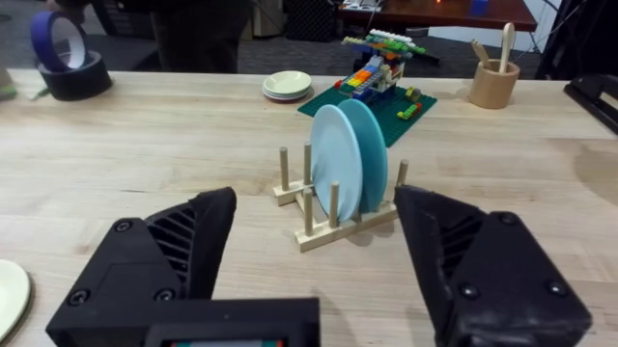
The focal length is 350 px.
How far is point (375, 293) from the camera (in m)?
0.310
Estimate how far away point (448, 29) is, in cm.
314.1
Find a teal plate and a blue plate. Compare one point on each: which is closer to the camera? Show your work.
Teal plate: pixel (376, 155), depth ≈ 30.3 cm
Blue plate: pixel (333, 159), depth ≈ 34.7 cm
Compare the depths: 30.3 < 34.7
Closer to the camera: teal plate
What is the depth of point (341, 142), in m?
0.322
